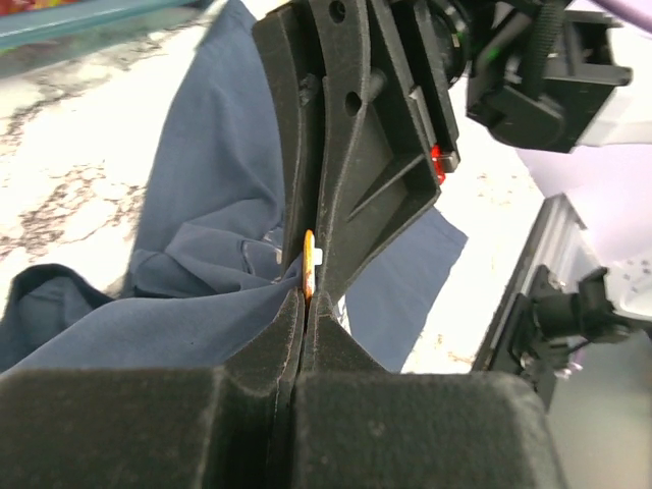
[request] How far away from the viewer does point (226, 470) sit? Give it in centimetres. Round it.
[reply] 4
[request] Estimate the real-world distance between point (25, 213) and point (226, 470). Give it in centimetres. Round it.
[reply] 30
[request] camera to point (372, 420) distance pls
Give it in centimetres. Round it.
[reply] 3
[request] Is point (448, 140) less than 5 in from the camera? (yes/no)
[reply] No.
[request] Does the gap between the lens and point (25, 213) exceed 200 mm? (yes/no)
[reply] Yes.
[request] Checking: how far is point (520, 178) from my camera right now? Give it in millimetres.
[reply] 710
